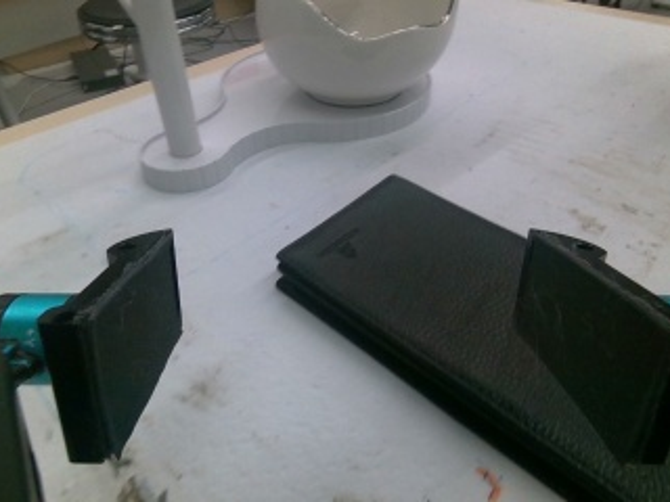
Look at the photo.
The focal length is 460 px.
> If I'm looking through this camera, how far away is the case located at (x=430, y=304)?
7.4 in
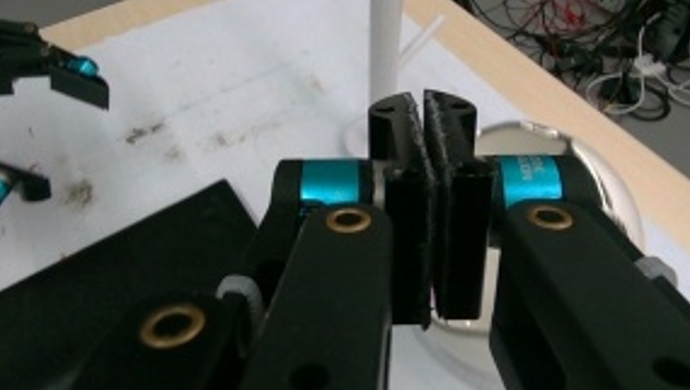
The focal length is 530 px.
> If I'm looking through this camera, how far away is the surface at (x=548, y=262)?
2.5 in
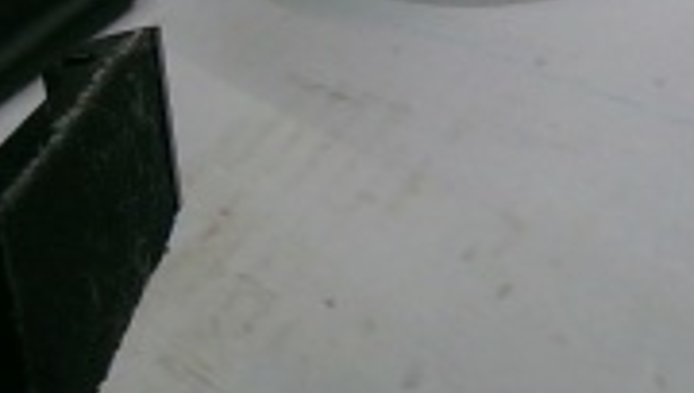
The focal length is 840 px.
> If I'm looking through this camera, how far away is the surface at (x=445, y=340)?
8.0 in
